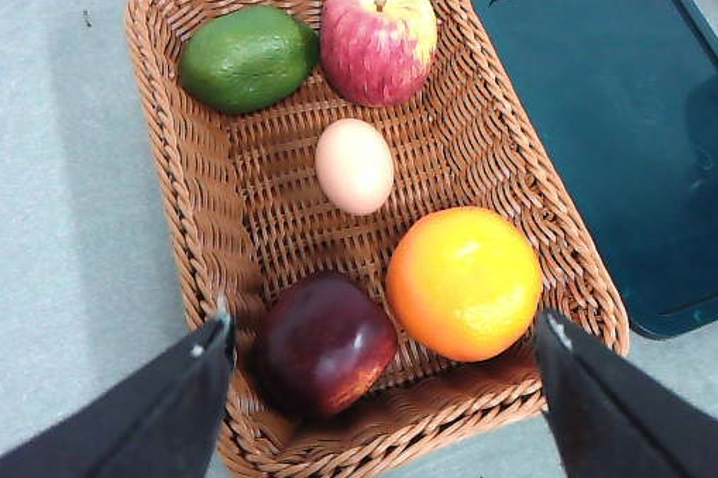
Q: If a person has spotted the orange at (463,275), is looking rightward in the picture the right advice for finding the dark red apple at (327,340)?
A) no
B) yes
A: A
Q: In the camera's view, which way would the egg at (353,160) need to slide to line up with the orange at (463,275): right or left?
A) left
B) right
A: B
